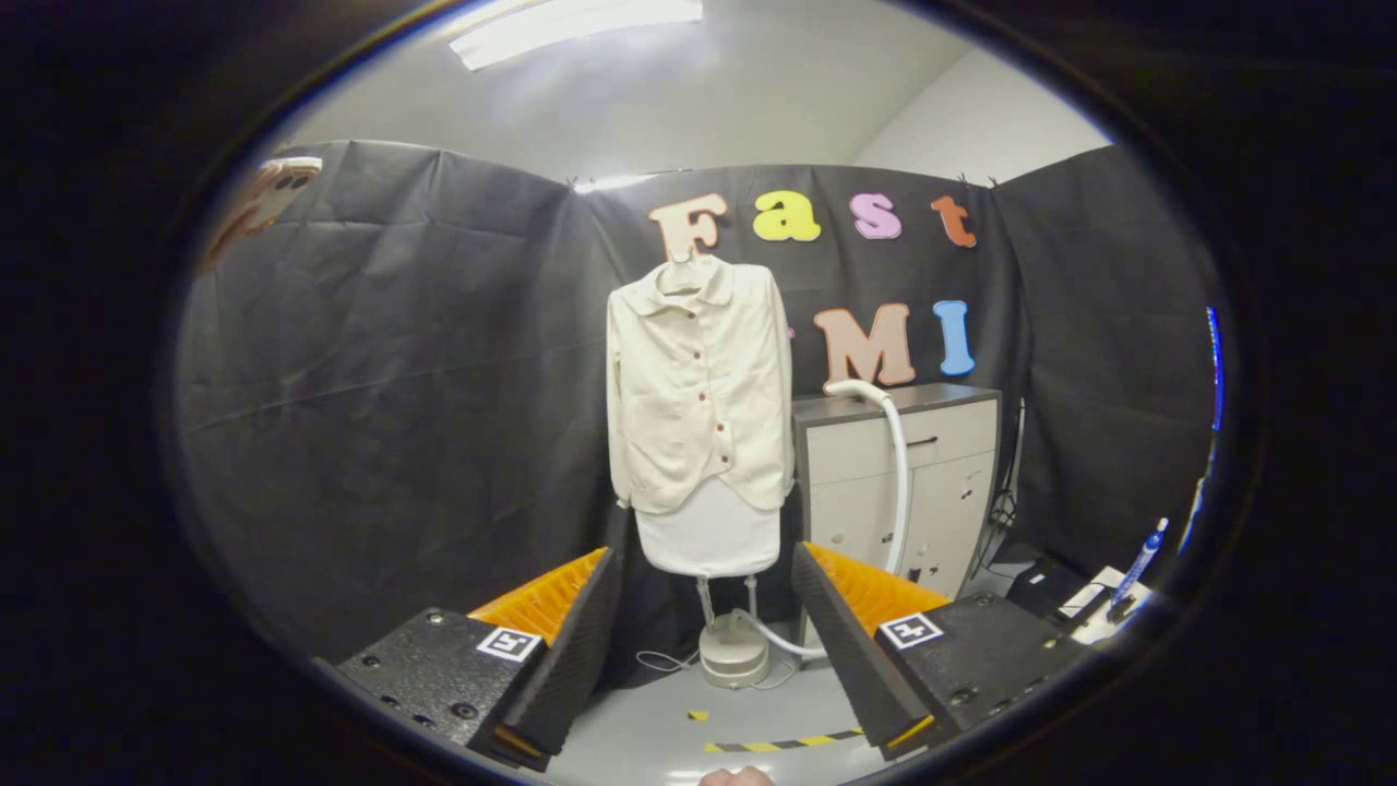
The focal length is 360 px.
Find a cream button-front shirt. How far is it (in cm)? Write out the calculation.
Location: (701, 342)
Endpoints: (608, 387), (791, 381)
Size in pixels = sqrt((791 - 608)^2 + (387 - 381)^2) = 183 px
True size: about 40.8 cm
Depth = focal length * true size / size in pixels = 360 * 40.8 / 183 = 80.3 cm
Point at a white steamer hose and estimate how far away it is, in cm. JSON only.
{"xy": [846, 389], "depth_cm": 88.9}
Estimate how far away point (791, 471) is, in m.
0.75
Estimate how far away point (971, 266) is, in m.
0.99
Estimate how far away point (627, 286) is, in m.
0.80
